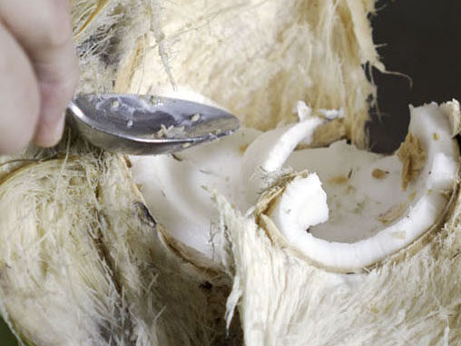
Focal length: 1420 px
### Camera distance of the metal spoon at (147, 123) in cm? Leave out the unit.
50.5

### Relative to the camera, is pixel (321, 44) farther off than pixel (112, 165)? Reply YES or NO.
YES.

### I'd like the distance from the camera to pixel (125, 183). I need it in cm. Leave out the unit.
50.2

### does pixel (164, 190) exceed 30 cm in distance from the camera
Reply YES or NO.
YES.

### Give the 3D distance separating the metal spoon at (147, 123) and pixel (125, 183). I need it in cm. Leave out the unit.
2.3

### Give an estimate of the distance between pixel (112, 165) and pixel (321, 44). I need it in cm. Leave out the unit.
12.3

